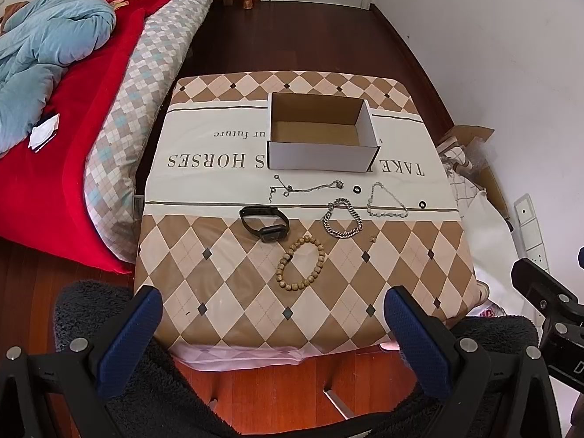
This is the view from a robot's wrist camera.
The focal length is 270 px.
If the cream printed cloth near x=229, y=316 and the black watch were each packed in a box cut exactly to size, which box would the black watch go into, the bigger box or the smaller box? -> the smaller box
At the same range, which of the cream printed cloth near x=229, y=316 or the black watch would return more points to a depth camera? -> the cream printed cloth
